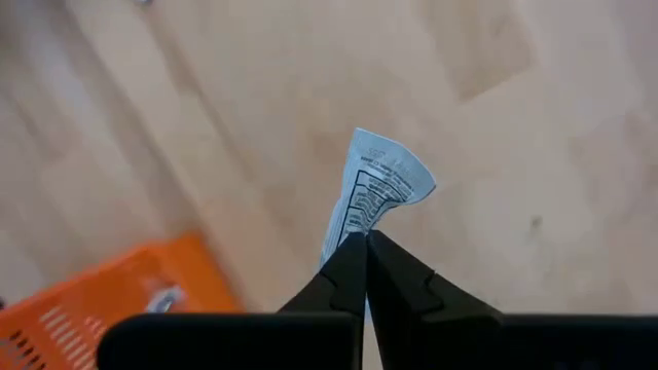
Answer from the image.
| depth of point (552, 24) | 18.9 centimeters |
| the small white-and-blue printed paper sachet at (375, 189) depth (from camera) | 12.5 centimeters |
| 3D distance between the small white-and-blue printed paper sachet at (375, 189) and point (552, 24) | 15.8 centimeters |
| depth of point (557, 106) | 19.8 centimeters |
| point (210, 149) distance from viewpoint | 22.1 centimeters |
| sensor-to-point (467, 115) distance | 20.3 centimeters |
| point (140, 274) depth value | 24.5 centimeters |
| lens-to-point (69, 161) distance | 23.1 centimeters |
